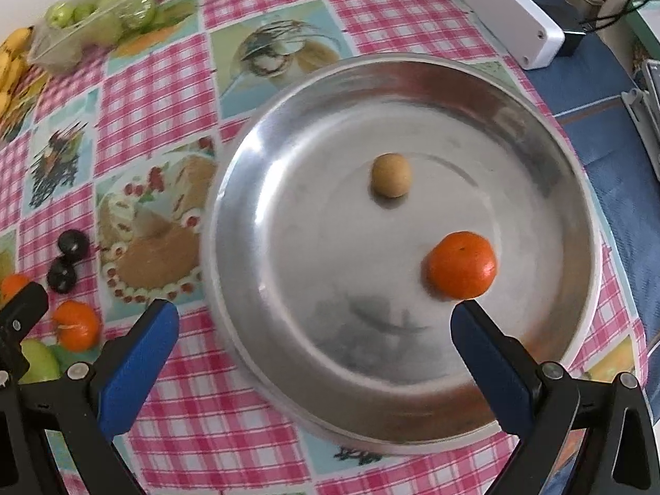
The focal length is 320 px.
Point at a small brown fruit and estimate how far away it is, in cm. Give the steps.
Position in the image: (391, 175)
Edge pixels: (391, 153), (391, 200)
Apparent span = 200 − 153 = 47 px
Actual span ≈ 2.7 cm
Distance = focal length × actual span ÷ apparent span = 320 × 2.7 ÷ 47 = 18.4 cm
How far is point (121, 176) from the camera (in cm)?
22.0
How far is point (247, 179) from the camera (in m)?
0.184
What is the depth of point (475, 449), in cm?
12.9
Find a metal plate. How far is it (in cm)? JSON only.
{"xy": [314, 405], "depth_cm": 13.4}
